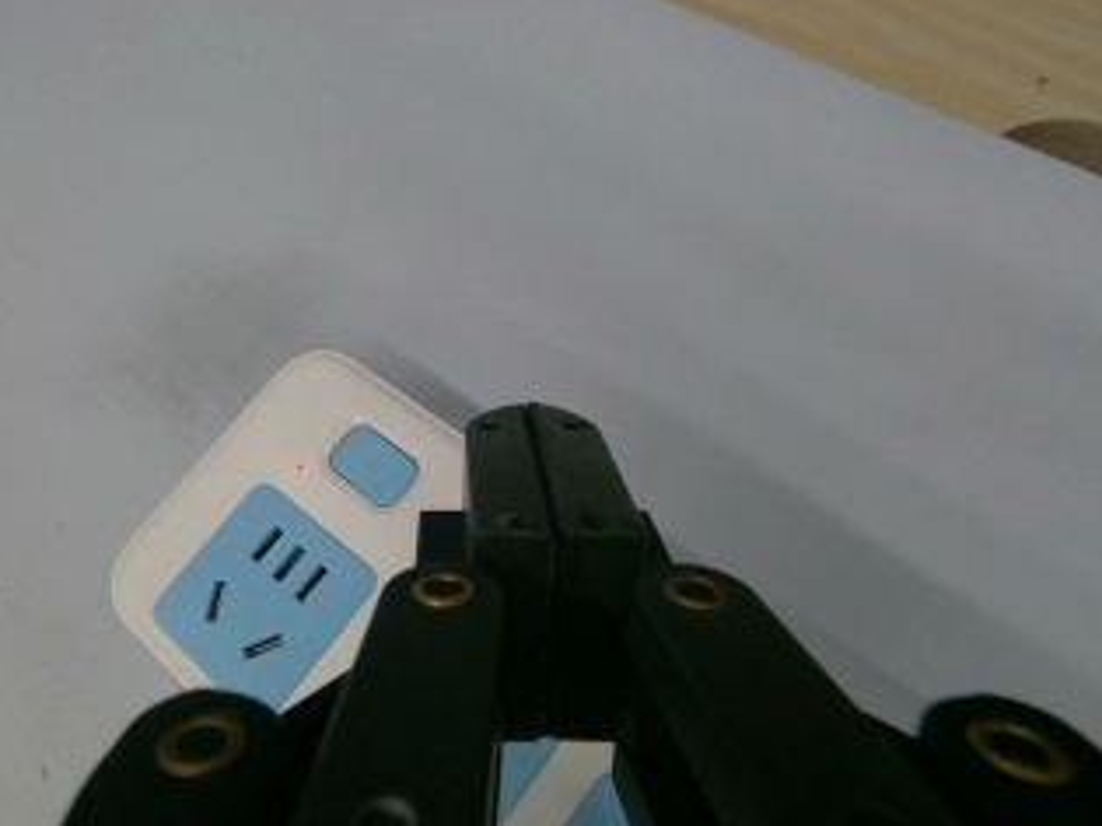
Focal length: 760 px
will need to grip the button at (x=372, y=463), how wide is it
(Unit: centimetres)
approximately 1.1 cm
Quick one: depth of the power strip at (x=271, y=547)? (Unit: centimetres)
approximately 14.8 cm
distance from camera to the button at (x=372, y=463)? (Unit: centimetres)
approximately 15.1 cm
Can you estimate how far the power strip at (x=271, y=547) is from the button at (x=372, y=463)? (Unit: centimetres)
approximately 2.6 cm
